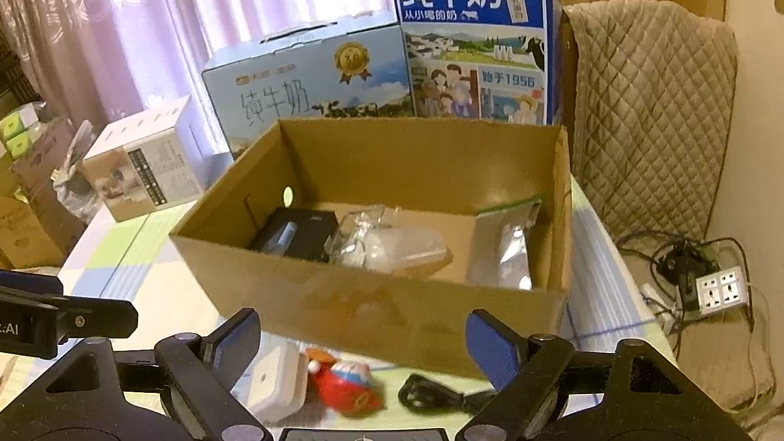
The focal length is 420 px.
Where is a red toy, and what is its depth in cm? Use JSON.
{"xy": [344, 384], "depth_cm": 30.7}
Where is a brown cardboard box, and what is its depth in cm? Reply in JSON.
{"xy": [37, 232], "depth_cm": 99.4}
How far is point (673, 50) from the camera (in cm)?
53.2
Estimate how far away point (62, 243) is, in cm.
106.9
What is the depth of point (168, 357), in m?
0.08
